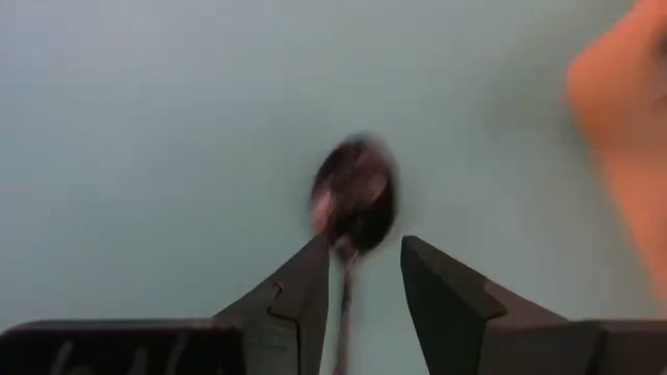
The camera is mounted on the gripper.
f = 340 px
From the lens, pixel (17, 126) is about 6.9 inches away.
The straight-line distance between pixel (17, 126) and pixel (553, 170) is 11.2 inches.
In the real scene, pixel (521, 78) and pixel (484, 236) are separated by 3.5 inches, point to point.
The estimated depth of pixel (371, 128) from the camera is 7.1 inches.
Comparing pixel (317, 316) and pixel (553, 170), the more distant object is pixel (553, 170).
